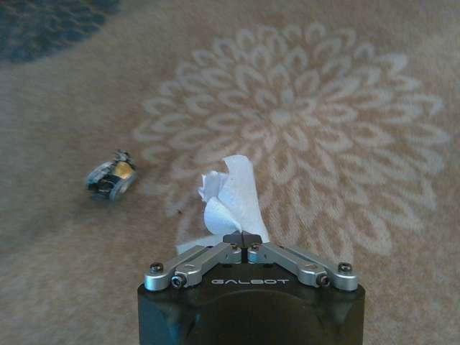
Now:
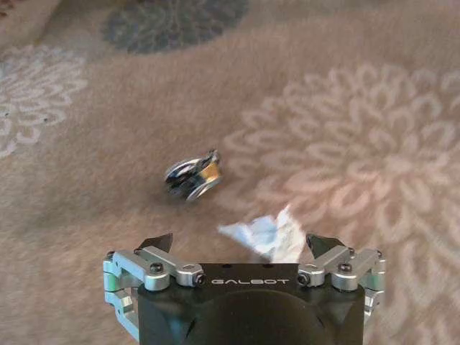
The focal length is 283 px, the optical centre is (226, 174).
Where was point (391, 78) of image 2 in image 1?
[266, 39]
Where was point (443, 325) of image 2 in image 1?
[323, 233]
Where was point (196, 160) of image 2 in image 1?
[110, 162]
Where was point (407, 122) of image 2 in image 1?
[283, 78]
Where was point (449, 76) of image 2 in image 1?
[310, 27]
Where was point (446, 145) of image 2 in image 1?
[314, 91]
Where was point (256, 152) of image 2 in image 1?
[164, 137]
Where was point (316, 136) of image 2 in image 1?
[212, 109]
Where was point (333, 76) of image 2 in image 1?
[217, 48]
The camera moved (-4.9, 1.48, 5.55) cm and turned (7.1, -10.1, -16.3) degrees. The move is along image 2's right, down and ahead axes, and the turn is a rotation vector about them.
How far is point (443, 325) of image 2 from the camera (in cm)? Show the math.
In image 1: (323, 233)
Lens distortion: small
Without the rotation = (323, 233) rotated by (-7.1, 10.1, 16.3) degrees = (359, 312)
Disparity in x = 359 − 443 = -84 px
Pixels from centre = 359 − 226 = 133 px
Depth = (focal length × move right − pixels from centre × move ahead) ÷ disparity = (283 × (-4.9) − 133 × 5.55) ÷ (-84) = (-1386.7 − 738.15) ÷ (-84) = -2124.85 ÷ (-84) = 25.3 cm
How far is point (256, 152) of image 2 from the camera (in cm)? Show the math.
In image 1: (164, 137)
Lens distortion: small
Without the rotation = (164, 137) rotated by (-7.1, 10.1, 16.3) degrees = (222, 164)
Disparity in x = 222 − 256 = -34 px
Pixels from centre = 222 − 226 = -4 px
Depth = (focal length × move right − pixels from centre × move ahead) ÷ disparity = (283 × (-4.9) − (-4) × 5.55) ÷ (-34) = (-1386.7 − (-22.2)) ÷ (-34) = -1364.5 ÷ (-34) = 40.1 cm
